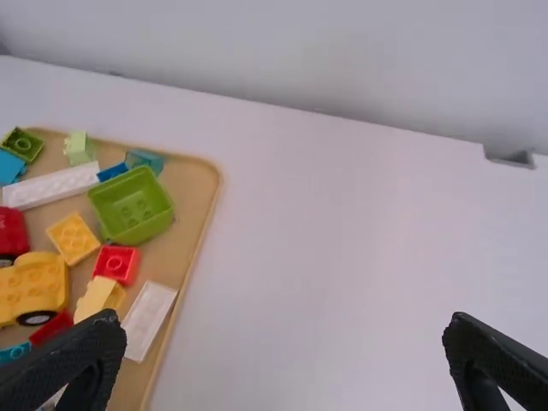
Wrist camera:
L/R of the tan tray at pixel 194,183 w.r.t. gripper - left
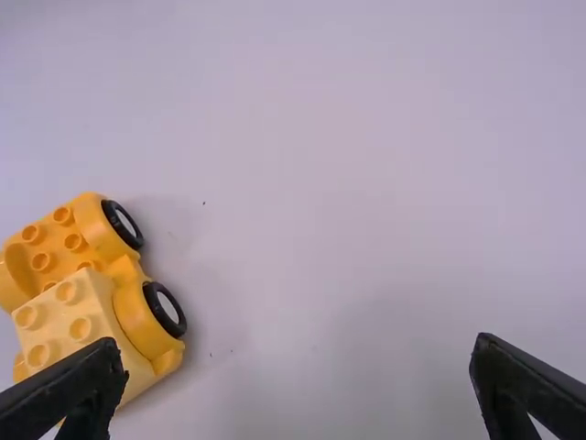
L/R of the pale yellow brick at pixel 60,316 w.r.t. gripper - left
